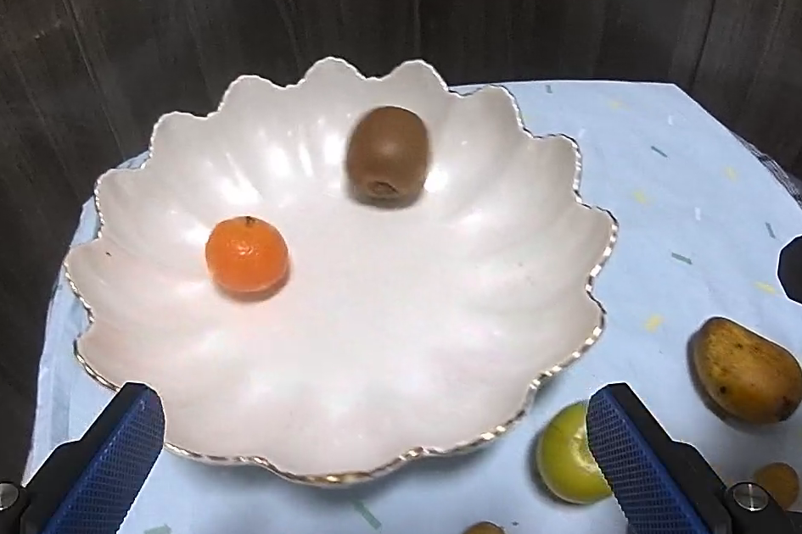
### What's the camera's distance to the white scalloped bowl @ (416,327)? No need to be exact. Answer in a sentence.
In this image, the depth of the white scalloped bowl @ (416,327) is roughly 28 centimetres.

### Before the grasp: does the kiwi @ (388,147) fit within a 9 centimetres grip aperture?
Yes

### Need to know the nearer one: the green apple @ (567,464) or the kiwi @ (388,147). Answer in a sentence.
Of the green apple @ (567,464) and the kiwi @ (388,147), the camera is closer to the green apple.

